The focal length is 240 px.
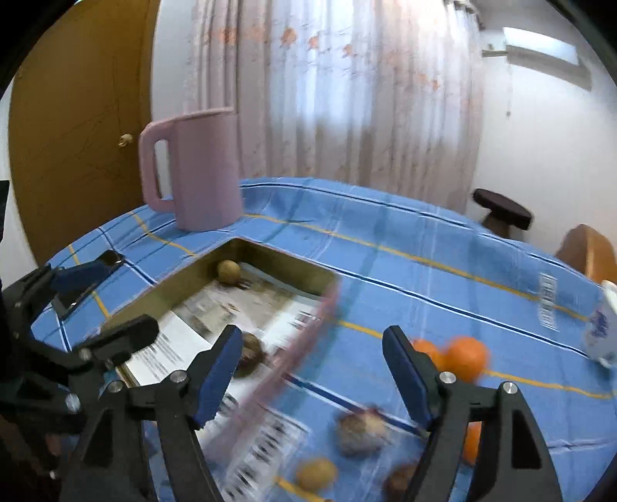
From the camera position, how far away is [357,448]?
0.110 m

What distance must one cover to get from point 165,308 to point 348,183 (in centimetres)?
125.2

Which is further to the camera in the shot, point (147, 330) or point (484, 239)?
point (484, 239)

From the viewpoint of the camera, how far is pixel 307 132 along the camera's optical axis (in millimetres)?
1027

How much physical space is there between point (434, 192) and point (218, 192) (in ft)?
6.190

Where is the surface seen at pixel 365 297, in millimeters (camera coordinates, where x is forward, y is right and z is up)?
(264, 62, -36)

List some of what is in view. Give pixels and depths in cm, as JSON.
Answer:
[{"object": "desk", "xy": [386, 278], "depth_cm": 29.1}]

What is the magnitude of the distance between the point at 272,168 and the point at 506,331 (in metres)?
1.076

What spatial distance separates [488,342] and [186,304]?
13.51 inches

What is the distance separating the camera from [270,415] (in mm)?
151

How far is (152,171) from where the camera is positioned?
0.301 meters

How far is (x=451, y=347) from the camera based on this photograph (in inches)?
6.88

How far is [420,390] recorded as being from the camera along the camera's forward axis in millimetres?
68

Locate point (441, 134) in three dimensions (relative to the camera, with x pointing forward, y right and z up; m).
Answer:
(1.470, 1.040, 1.052)

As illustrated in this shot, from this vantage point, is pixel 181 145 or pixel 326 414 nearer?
pixel 326 414

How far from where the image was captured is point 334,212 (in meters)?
0.390

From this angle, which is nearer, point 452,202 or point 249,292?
point 249,292

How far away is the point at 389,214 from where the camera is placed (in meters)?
0.358
